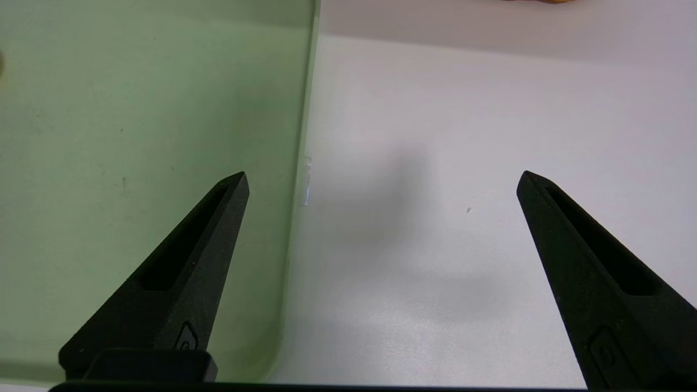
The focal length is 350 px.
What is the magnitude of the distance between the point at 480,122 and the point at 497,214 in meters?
0.060

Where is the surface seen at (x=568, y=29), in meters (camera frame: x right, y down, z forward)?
(0.148, -0.115, 0.239)

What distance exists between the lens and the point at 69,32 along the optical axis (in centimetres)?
22.7

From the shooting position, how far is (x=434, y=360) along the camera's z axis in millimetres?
205

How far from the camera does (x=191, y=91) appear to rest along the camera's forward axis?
0.735 ft

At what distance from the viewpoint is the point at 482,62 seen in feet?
0.768

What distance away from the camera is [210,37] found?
229mm

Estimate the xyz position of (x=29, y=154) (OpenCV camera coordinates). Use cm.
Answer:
(-19.8, -2.7, 21.5)

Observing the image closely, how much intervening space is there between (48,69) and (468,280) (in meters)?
0.295

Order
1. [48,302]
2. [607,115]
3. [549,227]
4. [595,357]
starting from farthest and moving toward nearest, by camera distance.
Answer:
[607,115]
[48,302]
[549,227]
[595,357]

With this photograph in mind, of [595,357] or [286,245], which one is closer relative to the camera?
[595,357]

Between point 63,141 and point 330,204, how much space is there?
170 mm

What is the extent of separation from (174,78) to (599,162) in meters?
0.278

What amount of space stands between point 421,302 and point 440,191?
0.225 ft

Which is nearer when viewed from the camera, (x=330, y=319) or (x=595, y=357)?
(x=595, y=357)

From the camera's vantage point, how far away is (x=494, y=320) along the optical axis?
0.688 ft

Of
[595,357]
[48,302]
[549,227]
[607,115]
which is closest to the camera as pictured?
[595,357]

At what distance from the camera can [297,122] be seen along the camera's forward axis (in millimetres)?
223

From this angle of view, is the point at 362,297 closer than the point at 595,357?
No

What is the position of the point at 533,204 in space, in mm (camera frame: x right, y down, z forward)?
(55, 2, 105)

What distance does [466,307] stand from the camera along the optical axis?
0.691 feet

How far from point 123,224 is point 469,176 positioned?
0.703 ft

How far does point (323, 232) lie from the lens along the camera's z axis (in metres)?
0.215
